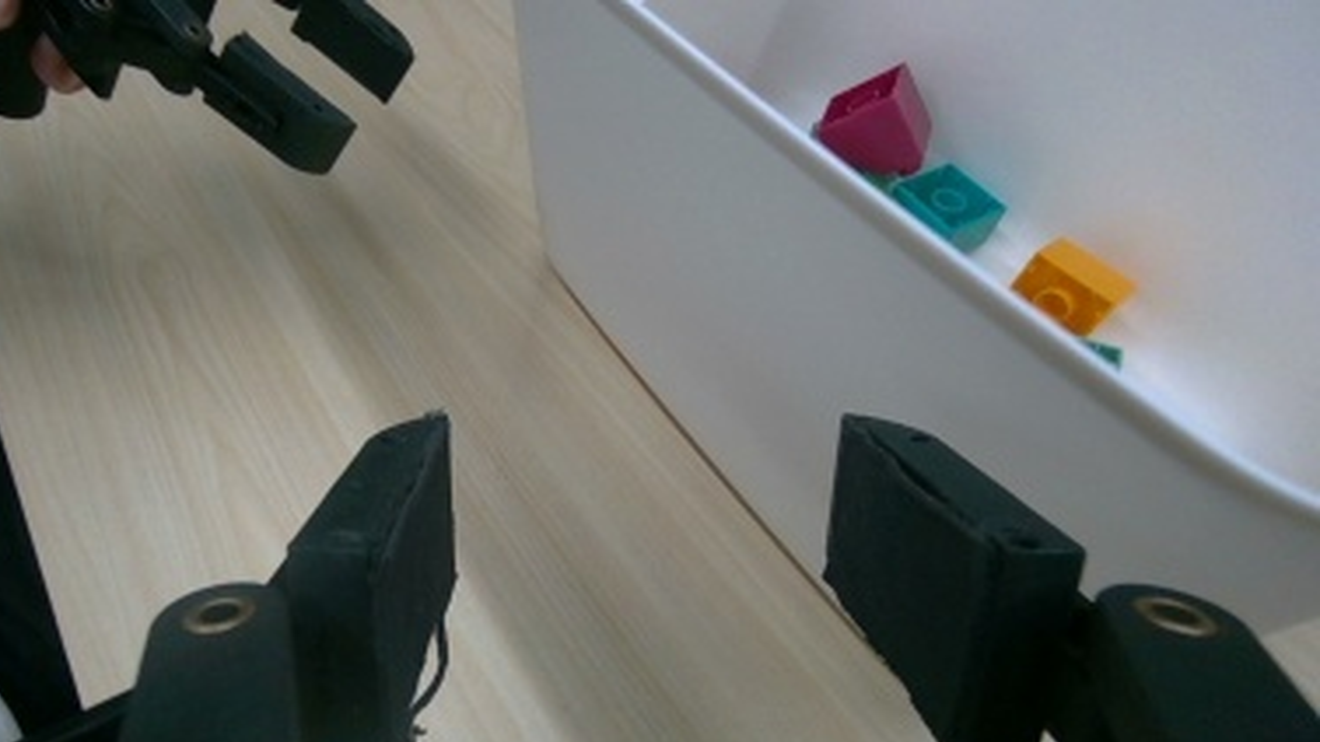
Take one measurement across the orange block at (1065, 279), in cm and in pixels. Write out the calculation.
Physical size ≈ 3.2 cm
Endpoints: (1031, 256), (1111, 312)
Size in the image = √((1111 − 1031)² + (312 − 256)²) = 98 px
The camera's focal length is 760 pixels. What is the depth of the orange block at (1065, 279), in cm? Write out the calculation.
Distance from the camera = focal length × physical size ÷ size in the image = 760 × 3.2 ÷ 98 = 24.8 cm
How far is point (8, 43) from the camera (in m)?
0.240
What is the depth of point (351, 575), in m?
0.069
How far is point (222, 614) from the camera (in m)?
0.067
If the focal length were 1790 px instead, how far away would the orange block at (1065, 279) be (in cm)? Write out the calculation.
Distance from the camera = focal length × physical size ÷ size in the image = 1790 × 3.2 ÷ 98 = 58.4 cm
